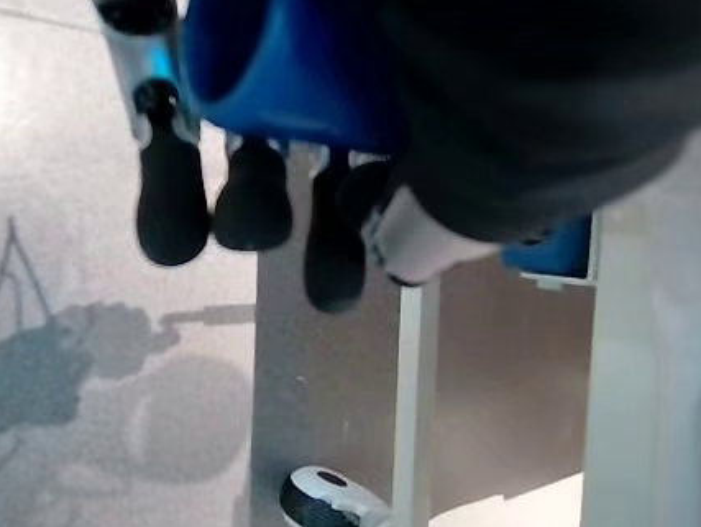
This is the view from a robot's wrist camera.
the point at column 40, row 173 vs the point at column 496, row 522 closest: the point at column 40, row 173
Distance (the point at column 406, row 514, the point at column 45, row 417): 15.5 inches
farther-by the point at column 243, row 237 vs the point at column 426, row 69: 2.6 inches
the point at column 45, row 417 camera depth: 19.5 inches
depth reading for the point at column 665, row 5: 2.0 inches
